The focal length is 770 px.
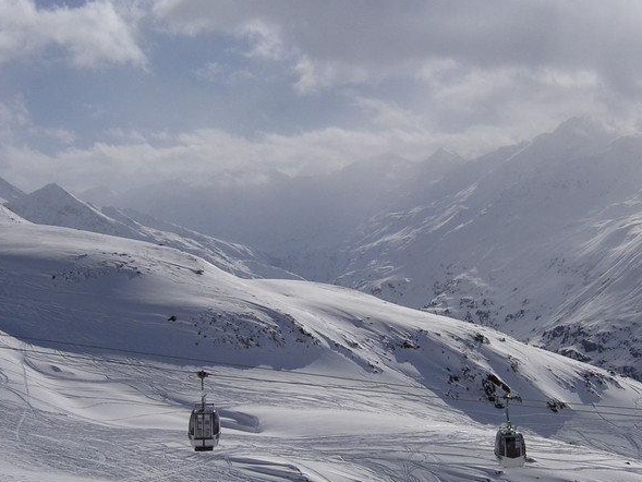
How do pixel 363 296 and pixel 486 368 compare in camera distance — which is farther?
pixel 363 296

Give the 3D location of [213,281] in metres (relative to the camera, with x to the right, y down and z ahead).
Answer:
(-8.59, 3.34, 61.75)

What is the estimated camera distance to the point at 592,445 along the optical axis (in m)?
49.1

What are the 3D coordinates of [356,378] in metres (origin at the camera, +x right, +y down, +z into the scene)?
(2.42, 9.27, 50.93)

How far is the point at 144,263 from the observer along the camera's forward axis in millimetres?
61223

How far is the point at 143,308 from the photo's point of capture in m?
53.7

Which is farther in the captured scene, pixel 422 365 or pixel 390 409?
pixel 422 365

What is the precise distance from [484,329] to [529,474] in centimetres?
3727

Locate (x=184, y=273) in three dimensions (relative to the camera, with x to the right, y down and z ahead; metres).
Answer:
(-10.88, 2.65, 62.06)

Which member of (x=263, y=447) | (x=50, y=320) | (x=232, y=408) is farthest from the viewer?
(x=50, y=320)

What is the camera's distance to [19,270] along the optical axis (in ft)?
186

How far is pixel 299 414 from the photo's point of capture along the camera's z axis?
40.0 meters

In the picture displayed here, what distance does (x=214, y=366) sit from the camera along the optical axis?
4826 centimetres

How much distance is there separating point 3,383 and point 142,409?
22.6ft

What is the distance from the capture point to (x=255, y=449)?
33860 mm

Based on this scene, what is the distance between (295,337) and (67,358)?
51.1ft

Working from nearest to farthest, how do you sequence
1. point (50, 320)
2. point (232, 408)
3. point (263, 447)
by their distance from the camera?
point (263, 447)
point (232, 408)
point (50, 320)

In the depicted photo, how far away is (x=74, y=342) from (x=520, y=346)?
39574 millimetres

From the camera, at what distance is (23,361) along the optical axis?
4321 centimetres

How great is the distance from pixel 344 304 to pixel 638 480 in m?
34.2

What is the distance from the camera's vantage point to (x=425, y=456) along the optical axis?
35001 millimetres

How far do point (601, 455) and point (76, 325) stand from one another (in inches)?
1298

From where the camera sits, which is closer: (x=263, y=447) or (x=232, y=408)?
(x=263, y=447)
